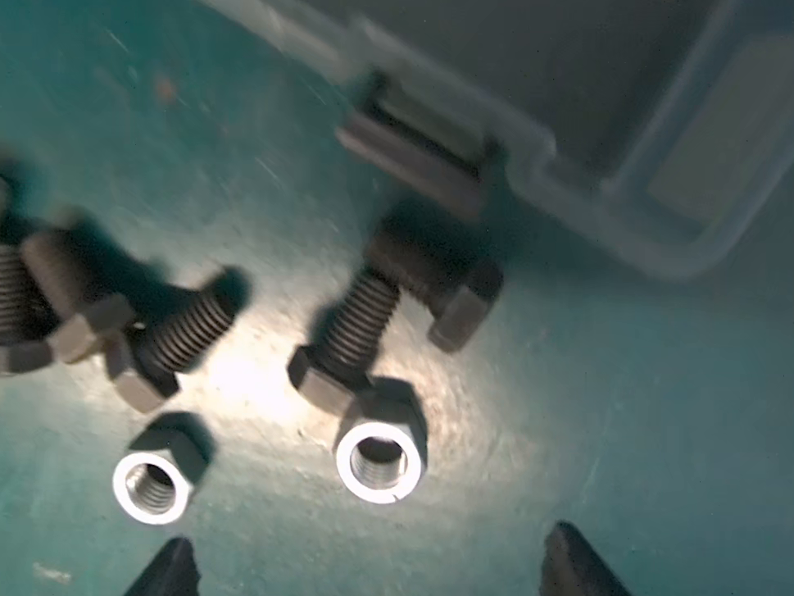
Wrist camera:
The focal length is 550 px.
- Looking at the silver nut @ (382, 447), how wide is it in inches?
- The silver nut @ (382, 447): about 1.0 inches.
- How far is the silver nut @ (382, 447) from where the picture was taken in inches?
- Depth: 6.2 inches.
